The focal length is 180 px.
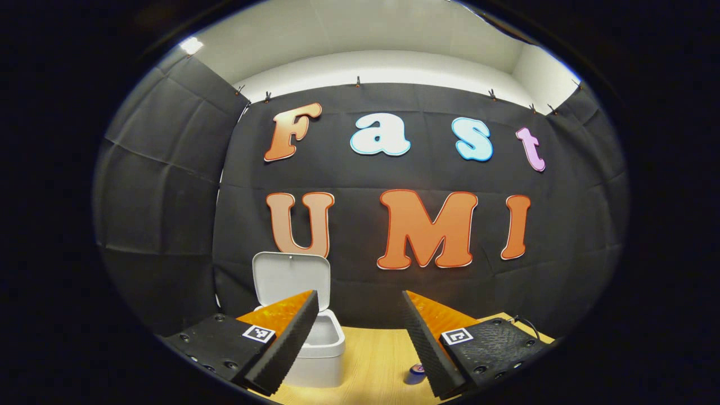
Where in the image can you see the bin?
(314, 352)

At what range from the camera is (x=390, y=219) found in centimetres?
66.5

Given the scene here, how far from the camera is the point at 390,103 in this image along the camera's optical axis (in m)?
0.77

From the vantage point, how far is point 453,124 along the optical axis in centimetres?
67.3

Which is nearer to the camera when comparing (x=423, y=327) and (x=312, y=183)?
(x=423, y=327)

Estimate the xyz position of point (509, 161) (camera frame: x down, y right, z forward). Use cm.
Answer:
(-23.2, 71.4, 61.5)

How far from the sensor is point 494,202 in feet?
1.94

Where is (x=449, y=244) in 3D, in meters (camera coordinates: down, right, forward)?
(0.178, 0.346, 0.614)

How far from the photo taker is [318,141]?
779mm

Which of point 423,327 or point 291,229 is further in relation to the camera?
point 291,229

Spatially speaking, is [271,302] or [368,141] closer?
[271,302]

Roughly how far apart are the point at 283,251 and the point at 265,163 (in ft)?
1.61

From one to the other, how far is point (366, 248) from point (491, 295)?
644 millimetres

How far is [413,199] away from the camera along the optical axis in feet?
2.16

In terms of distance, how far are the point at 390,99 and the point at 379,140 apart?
31.5cm

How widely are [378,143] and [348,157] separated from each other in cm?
15.0

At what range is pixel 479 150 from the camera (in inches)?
25.04

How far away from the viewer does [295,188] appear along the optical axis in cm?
75.3
